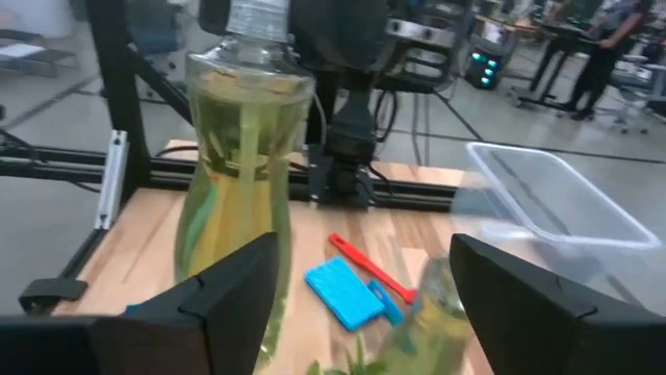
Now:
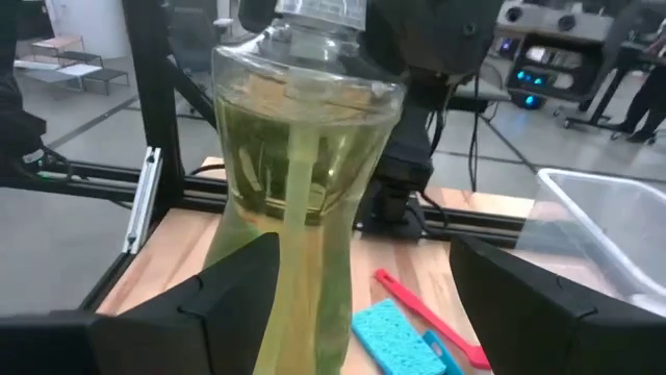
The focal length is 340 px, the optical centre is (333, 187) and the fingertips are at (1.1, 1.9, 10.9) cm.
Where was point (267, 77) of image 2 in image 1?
[223, 73]
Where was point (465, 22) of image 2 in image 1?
[358, 32]
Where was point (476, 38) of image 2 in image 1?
[368, 43]
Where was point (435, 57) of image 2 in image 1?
[342, 57]
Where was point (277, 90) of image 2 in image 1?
[230, 81]
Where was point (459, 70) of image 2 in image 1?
[360, 66]
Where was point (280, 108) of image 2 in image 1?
[233, 94]
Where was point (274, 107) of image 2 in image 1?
[229, 93]
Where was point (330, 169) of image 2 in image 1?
[268, 135]
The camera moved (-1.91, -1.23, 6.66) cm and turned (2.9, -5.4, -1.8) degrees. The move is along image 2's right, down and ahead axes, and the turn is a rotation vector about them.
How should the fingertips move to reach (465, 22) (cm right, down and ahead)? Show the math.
In image 1: (358, 32)
Lens distortion: small
Without the rotation = (358, 32) rotated by (-2.9, 5.4, 1.8) degrees = (394, 52)
Shift in x = 394 - 465 = -71 px
Pixels from centre = 394 - 333 = 61 px
Depth = (focal length * move right - pixels from centre * move ahead) / shift = (340 * (-1.91) - 61 * 6.66) / (-71) = (-649.4 - 406.26) / (-71) = -1055.66 / (-71) = 14.9 cm
Right of the camera = (x - centre x) * depth / focal length = (465 - 333) * 14.9 / 340 = 5.8 cm
Down from the camera = (y - centre y) * depth / focal length = (22 - 187) * 14.9 / 340 = -7.2 cm
Offset = (right, down, depth) - fingertips = (5.8, -7.2, 14.9) - (1.1, 1.9, 10.9) = (4.7, -9.1, 4.0) cm
Between the fingers? no
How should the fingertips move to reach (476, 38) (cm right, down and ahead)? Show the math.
In image 1: (368, 43)
Lens distortion: small
Without the rotation = (368, 43) rotated by (-2.9, 5.4, 1.8) degrees = (404, 63)
Shift in x = 404 - 476 = -72 px
Pixels from centre = 404 - 333 = 71 px
Depth = (focal length * move right - pixels from centre * move ahead) / shift = (340 * (-1.91) - 71 * 6.66) / (-72) = (-649.4 - 472.86) / (-72) = -1122.26 / (-72) = 15.6 cm
Right of the camera = (x - centre x) * depth / focal length = (476 - 333) * 15.6 / 340 = 6.6 cm
Down from the camera = (y - centre y) * depth / focal length = (38 - 187) * 15.6 / 340 = -6.8 cm
Offset = (right, down, depth) - fingertips = (6.6, -6.8, 15.6) - (1.1, 1.9, 10.9) = (5.5, -8.7, 4.7) cm
Between the fingers? no
